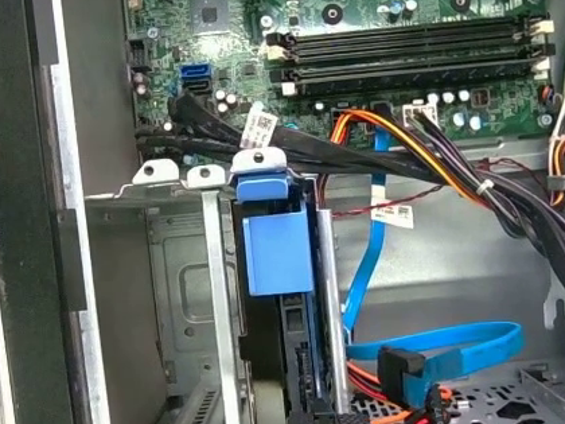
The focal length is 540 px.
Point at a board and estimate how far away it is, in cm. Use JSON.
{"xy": [167, 26], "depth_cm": 31.1}
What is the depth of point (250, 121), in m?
0.24
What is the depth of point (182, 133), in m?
0.27
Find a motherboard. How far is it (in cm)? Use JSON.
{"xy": [311, 11], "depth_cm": 31.1}
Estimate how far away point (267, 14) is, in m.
0.31
